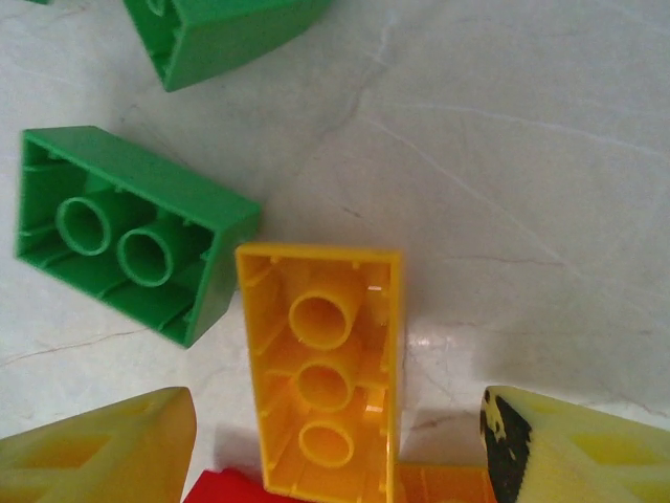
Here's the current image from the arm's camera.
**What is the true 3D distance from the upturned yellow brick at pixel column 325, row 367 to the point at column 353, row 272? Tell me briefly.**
Approximately 0.023 meters.

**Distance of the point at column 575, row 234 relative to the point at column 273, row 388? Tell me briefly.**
Looks like 0.073 meters.

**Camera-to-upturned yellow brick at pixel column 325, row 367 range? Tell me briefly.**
0.093 meters or so.

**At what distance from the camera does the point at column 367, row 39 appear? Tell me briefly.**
Around 0.082 meters.

